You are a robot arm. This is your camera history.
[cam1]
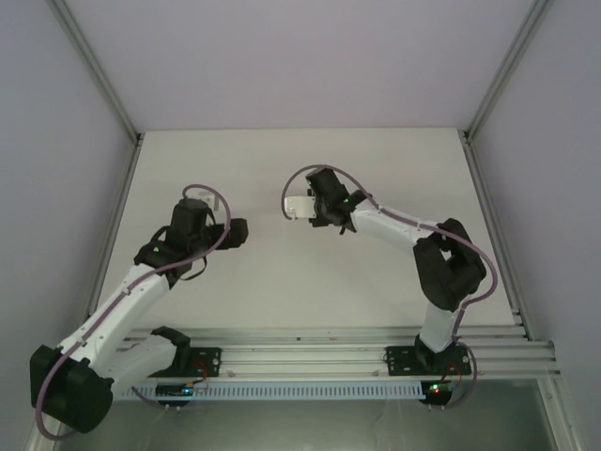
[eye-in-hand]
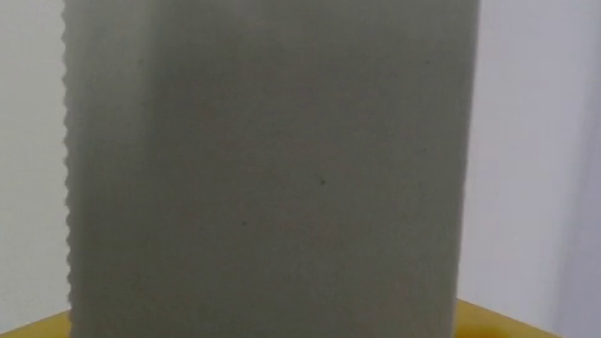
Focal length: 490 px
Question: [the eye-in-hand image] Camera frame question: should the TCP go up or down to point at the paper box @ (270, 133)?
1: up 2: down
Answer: 1

